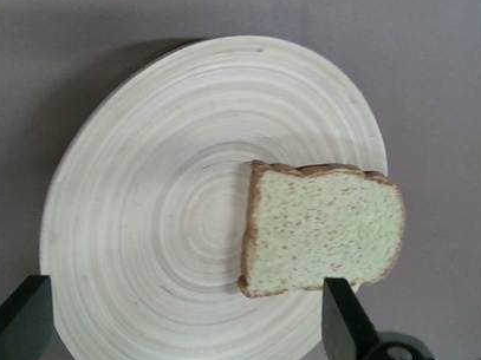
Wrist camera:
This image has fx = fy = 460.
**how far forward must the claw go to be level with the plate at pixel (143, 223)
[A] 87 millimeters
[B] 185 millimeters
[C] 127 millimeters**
B

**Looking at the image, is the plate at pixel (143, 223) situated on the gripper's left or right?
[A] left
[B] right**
A

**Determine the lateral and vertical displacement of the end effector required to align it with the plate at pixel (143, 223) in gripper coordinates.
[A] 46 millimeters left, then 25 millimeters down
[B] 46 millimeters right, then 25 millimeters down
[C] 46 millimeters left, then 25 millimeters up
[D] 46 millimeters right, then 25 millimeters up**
A

